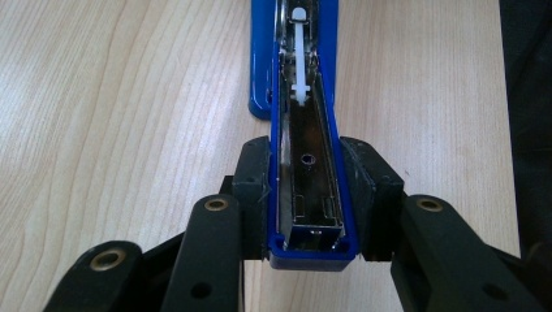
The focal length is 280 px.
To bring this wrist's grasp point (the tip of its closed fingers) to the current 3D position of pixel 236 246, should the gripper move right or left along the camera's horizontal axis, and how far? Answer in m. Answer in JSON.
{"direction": "left", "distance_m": 0.018}

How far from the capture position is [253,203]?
7.3cm

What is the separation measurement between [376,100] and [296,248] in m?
0.126

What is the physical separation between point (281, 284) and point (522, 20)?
0.908 ft

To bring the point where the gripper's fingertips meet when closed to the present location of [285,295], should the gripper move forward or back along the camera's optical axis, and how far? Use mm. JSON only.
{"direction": "forward", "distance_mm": 26}

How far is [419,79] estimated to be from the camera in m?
0.178

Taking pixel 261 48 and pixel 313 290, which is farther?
pixel 261 48

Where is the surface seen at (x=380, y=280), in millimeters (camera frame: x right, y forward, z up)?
(53, 143, -63)

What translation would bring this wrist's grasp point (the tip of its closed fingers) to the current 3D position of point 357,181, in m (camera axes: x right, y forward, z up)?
(0.014, -0.033, 0.000)

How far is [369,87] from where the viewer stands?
0.573 ft

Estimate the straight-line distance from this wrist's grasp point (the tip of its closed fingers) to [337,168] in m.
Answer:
0.027

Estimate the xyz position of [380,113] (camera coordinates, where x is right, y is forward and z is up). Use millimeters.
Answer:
(63, 170, 26)

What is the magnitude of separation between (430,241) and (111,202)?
0.149 metres

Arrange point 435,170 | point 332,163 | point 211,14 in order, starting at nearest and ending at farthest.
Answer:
point 332,163
point 435,170
point 211,14

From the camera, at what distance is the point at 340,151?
9.2 cm

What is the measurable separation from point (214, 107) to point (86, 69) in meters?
0.081

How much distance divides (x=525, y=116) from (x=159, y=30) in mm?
263

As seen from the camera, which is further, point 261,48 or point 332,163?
point 261,48

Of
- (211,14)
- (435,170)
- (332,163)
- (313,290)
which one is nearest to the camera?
(332,163)

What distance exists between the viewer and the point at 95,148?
156 millimetres

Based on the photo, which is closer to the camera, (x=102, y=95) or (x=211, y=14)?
(x=102, y=95)

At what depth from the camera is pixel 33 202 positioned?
0.147 m

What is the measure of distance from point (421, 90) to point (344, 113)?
0.174ft

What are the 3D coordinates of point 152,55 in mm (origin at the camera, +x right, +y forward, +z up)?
(-76, 174, 62)

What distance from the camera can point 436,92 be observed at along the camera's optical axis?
0.176 m

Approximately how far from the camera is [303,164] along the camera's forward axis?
86 mm

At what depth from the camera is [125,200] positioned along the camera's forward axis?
14.9cm
